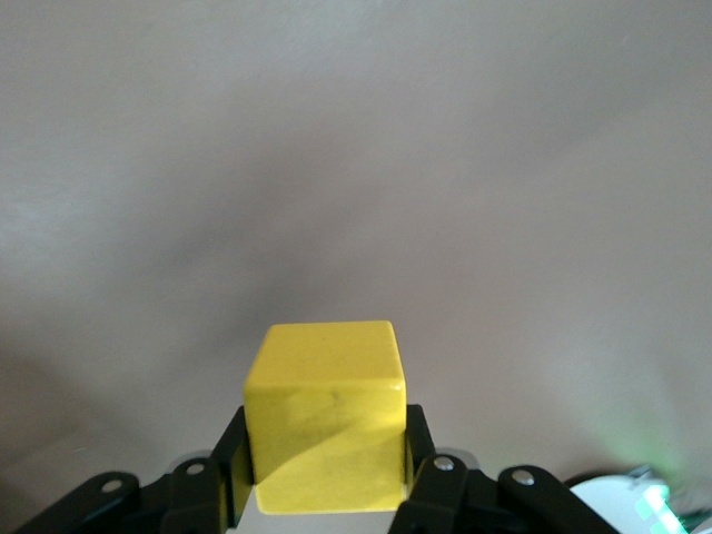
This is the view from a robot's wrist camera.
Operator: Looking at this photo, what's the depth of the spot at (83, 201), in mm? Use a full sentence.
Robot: The distance between the lens and the spot at (83, 201) is 330 millimetres.
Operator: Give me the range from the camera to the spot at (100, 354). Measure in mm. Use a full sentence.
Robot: The camera sees the spot at (100, 354) at a depth of 390 millimetres.
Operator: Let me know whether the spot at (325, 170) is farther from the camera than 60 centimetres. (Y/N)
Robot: N
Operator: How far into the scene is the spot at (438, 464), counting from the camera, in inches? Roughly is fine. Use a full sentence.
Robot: In this image, the depth of the spot at (438, 464) is roughly 4 inches.
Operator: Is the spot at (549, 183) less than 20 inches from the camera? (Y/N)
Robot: Y
